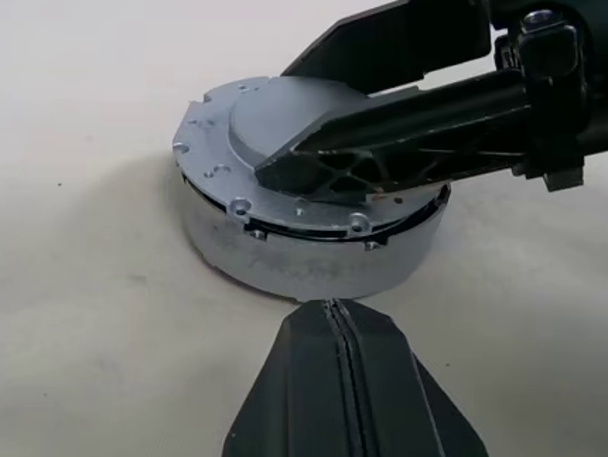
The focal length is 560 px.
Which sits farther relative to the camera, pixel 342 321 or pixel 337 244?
pixel 337 244

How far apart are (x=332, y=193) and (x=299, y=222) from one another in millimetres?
12

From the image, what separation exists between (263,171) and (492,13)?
70 millimetres

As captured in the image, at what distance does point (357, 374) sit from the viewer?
0.223 feet

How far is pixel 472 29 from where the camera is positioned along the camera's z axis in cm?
19.1

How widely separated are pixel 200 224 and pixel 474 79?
0.087 meters

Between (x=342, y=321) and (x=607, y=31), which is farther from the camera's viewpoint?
(x=607, y=31)

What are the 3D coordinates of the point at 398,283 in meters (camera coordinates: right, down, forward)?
(0.030, 0.018, 0.178)

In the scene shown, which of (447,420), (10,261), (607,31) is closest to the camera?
(447,420)

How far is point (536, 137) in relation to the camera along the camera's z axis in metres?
0.130

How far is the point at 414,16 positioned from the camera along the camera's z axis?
190 millimetres

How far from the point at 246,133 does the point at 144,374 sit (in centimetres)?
7.8

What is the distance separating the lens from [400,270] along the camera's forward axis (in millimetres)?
174

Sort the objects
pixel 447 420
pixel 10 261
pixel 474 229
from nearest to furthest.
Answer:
pixel 447 420 < pixel 10 261 < pixel 474 229

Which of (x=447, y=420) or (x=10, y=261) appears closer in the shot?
(x=447, y=420)

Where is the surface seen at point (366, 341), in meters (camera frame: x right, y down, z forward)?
(0.008, 0.015, 0.073)

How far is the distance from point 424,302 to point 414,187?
46 mm

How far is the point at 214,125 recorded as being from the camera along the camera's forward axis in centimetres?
18.6

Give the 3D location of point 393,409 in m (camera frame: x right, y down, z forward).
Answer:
(0.010, 0.021, 0.063)

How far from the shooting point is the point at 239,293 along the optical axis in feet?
0.555

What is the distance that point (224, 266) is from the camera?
0.564ft

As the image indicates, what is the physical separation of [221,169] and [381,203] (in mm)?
49

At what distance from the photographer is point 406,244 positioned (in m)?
0.166
